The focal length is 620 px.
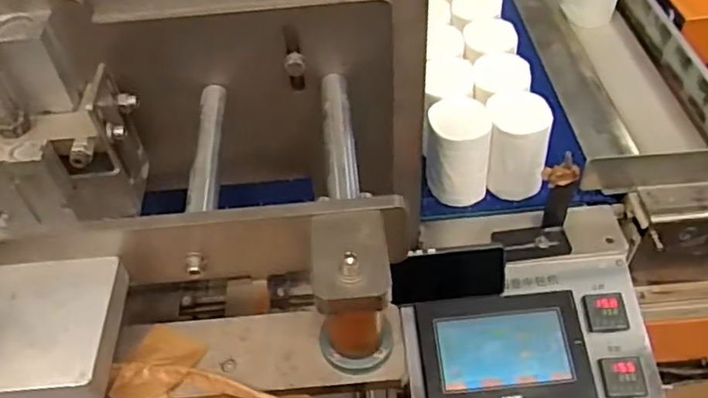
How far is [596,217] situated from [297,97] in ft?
1.53

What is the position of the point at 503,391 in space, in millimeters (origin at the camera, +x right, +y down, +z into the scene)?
(183, 236, 751)

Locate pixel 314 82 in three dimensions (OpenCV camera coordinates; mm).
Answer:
(-37, -110, 592)

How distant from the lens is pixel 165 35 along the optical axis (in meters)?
0.56

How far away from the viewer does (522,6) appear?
4.136 ft

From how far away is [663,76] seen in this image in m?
1.06

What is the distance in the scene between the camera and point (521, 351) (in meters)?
0.77

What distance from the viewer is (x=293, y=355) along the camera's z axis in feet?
1.49

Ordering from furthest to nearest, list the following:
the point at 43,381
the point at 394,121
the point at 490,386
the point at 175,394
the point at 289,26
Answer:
the point at 490,386 → the point at 394,121 → the point at 289,26 → the point at 175,394 → the point at 43,381

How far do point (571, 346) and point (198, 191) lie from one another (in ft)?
1.72

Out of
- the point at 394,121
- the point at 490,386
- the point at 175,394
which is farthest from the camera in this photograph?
the point at 490,386

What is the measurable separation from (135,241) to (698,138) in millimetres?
848

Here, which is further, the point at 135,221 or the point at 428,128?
the point at 428,128

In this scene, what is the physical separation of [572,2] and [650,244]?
54.0 cm

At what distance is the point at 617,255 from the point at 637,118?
312 mm

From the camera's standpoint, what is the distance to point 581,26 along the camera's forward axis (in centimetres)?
115.0

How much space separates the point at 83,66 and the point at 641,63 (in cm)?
92.9

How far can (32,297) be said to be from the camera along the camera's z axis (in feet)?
1.40

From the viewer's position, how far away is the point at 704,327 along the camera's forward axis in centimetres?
100.8

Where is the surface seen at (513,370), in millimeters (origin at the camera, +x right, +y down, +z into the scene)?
(197, 212, 759)

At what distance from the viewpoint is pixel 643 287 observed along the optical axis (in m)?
0.95

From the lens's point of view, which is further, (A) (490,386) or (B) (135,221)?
(A) (490,386)

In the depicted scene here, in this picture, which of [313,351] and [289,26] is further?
[289,26]
